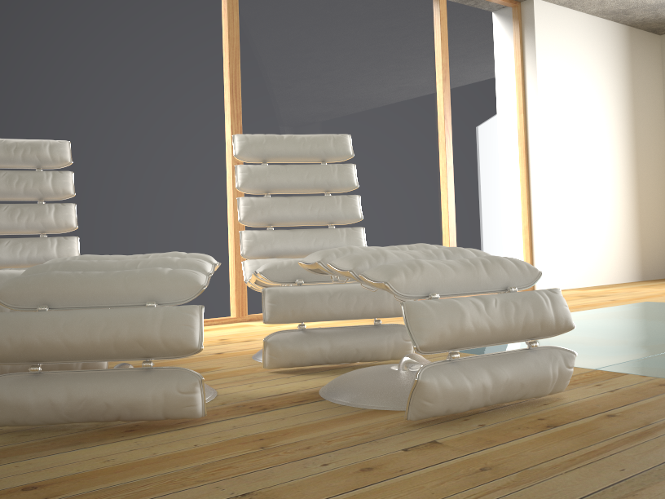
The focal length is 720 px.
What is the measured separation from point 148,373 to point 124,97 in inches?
96.7

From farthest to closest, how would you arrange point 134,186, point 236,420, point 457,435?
1. point 134,186
2. point 236,420
3. point 457,435

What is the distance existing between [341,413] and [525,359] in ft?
1.66

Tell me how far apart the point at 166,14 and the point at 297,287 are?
2.27 meters

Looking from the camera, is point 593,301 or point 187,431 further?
point 593,301

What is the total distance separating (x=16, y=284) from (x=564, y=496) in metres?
1.43

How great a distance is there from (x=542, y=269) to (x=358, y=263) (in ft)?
14.4

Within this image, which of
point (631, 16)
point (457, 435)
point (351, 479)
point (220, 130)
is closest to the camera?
point (351, 479)

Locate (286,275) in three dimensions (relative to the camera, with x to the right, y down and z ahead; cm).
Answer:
(-17, 9, 260)

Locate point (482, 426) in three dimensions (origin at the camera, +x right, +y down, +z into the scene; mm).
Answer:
(357, 420, 1747)

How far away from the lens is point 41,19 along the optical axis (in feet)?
11.9

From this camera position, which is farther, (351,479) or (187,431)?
(187,431)

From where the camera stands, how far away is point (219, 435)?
1.73 m

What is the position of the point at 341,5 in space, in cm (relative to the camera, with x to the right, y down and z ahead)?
(6, -167, 488)

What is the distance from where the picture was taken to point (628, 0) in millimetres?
6164

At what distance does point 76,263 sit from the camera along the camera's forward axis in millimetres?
2086

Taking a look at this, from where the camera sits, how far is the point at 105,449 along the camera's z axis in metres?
1.64

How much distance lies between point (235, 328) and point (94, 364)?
4.68 feet

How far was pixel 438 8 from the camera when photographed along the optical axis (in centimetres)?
548

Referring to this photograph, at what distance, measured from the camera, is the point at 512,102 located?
19.8ft

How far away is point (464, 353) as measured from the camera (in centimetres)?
287

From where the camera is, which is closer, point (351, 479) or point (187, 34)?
point (351, 479)

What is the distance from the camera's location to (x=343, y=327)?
8.61 ft
